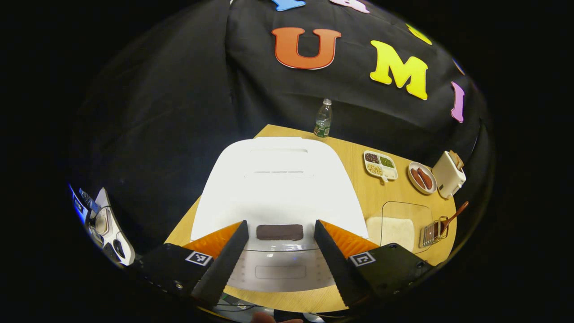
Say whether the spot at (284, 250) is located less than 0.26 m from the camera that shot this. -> Yes
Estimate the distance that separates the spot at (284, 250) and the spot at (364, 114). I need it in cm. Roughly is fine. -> 71 cm
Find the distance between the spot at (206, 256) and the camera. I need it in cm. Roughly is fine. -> 7 cm
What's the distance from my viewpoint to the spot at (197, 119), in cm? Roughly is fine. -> 59 cm
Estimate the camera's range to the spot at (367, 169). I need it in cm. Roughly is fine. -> 47 cm
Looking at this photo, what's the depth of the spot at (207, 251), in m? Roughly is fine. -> 0.08 m
